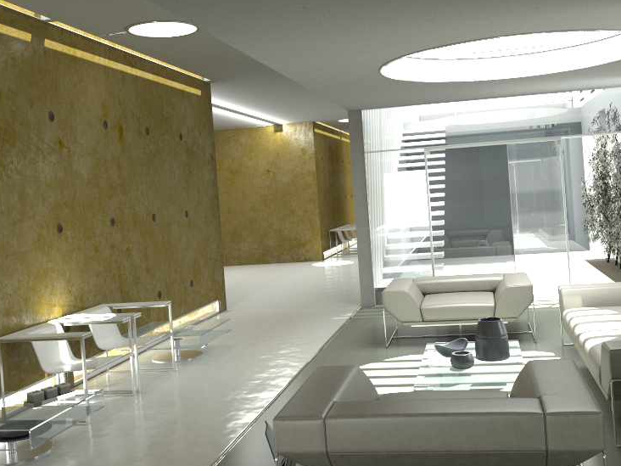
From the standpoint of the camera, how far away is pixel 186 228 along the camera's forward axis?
9.74 m

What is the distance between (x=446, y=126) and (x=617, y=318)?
461 cm

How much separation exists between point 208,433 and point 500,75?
4.94 meters

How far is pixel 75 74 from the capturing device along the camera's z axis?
285 inches

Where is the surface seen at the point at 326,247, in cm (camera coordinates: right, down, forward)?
(39, 35, 1834)

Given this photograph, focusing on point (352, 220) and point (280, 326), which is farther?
point (352, 220)

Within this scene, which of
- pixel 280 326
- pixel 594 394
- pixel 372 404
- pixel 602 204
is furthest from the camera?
pixel 602 204

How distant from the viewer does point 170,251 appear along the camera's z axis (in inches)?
363

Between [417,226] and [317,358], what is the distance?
11.1ft

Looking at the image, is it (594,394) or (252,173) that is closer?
(594,394)

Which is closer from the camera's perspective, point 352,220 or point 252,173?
point 252,173

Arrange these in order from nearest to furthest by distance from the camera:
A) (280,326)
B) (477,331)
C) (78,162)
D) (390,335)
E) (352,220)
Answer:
(477,331) < (78,162) < (390,335) < (280,326) < (352,220)

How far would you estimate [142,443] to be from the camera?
5183 mm

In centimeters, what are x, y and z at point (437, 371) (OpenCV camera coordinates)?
(95, 104, 566)

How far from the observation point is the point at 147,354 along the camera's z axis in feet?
27.0

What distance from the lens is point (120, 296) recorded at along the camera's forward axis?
7923 millimetres

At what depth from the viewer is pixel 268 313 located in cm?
1042

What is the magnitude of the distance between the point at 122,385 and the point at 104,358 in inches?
27.9

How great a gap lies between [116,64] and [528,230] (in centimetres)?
552

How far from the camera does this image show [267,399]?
6.03 metres

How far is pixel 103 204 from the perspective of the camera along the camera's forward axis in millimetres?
7647

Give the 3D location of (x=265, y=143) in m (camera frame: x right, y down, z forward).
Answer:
(-1.08, -2.15, 17.92)

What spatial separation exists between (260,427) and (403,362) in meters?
2.01
